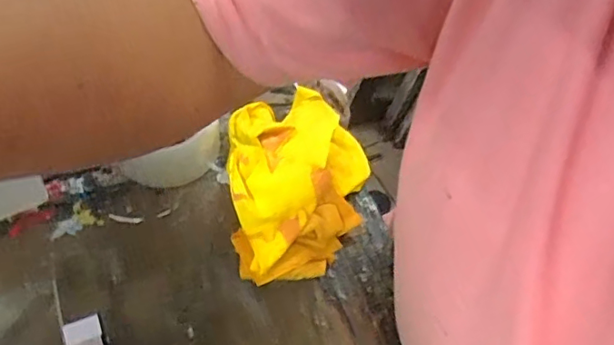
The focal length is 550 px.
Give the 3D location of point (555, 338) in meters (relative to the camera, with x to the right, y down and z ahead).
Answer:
(0.113, 0.075, 0.250)

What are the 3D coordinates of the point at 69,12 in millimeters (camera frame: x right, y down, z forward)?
(-98, -66, 225)

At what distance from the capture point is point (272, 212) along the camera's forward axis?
0.448 m

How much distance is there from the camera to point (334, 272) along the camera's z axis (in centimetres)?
46.8

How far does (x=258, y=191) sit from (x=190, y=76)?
210 mm

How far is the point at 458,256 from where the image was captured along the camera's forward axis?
0.297 metres

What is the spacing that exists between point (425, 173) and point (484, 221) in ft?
0.158

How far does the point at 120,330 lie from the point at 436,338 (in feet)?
0.920

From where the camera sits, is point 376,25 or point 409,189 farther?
point 409,189

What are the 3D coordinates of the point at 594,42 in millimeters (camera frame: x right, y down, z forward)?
(113, -51, 220)

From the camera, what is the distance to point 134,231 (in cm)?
47.3

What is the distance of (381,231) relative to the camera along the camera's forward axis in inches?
19.29

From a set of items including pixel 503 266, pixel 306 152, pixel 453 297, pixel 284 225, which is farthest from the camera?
pixel 306 152

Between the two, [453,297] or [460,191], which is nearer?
[460,191]

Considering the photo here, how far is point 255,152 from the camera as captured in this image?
0.489 meters

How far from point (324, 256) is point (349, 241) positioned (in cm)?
3.5

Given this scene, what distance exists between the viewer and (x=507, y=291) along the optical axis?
27.0 cm

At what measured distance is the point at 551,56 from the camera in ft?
0.764

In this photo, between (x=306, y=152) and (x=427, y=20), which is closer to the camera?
(x=427, y=20)

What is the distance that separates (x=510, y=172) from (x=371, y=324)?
9.08 inches

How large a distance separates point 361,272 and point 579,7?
0.298 meters

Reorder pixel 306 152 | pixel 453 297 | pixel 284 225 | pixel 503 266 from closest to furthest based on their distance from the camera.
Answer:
1. pixel 503 266
2. pixel 453 297
3. pixel 284 225
4. pixel 306 152

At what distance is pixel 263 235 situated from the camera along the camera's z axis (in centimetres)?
45.1
